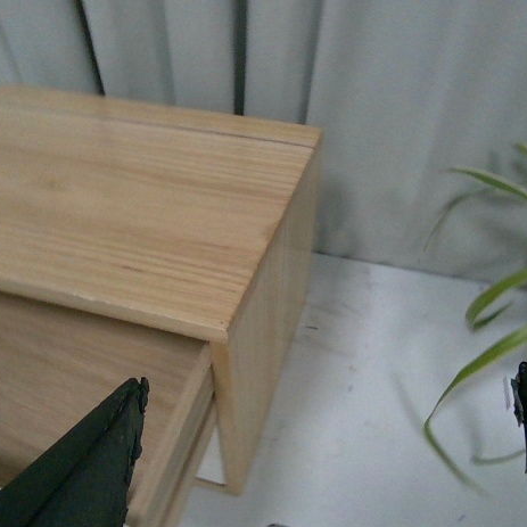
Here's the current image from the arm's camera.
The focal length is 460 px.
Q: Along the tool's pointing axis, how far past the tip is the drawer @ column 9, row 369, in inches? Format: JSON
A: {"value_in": 6.4}
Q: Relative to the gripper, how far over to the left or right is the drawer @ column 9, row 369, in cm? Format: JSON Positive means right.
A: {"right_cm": -19.3}
